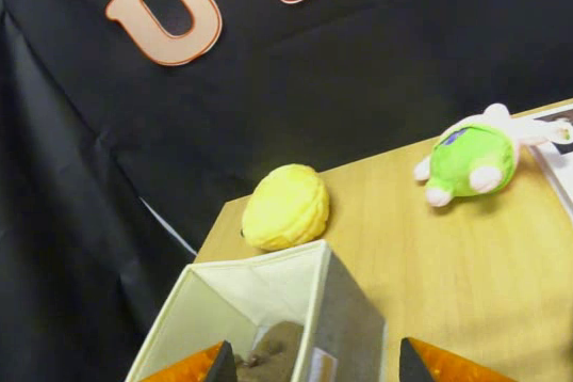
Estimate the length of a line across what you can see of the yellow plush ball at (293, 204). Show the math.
Physical span ≈ 15.3 cm
Edges: (241, 218), (329, 196)
Span in pixels = √((329 - 241)² + (218 - 196)²) = 91 px
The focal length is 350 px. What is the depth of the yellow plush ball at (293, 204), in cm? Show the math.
Distance = focal length × physical span / span in pixels = 350 × 15.3 / 91 = 58.8 cm
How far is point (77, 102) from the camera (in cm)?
86.5
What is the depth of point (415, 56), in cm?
63.7
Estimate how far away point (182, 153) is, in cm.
94.3
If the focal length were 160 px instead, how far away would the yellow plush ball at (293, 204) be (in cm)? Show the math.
Distance = focal length × physical span / span in pixels = 160 × 15.3 / 91 = 26.9 cm
